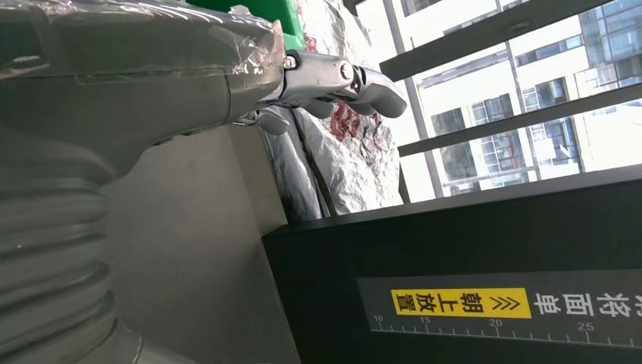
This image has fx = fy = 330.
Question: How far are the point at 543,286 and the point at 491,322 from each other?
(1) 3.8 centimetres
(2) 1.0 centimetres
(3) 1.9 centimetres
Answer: (1)

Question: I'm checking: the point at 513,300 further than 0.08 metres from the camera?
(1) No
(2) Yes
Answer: (2)

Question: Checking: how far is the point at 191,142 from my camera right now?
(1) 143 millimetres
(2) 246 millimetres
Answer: (2)

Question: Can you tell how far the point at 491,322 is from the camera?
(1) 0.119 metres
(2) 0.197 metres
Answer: (2)

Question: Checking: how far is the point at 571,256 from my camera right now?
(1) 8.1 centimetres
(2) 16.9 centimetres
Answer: (2)

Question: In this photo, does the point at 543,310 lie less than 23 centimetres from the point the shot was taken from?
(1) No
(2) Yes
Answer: (2)

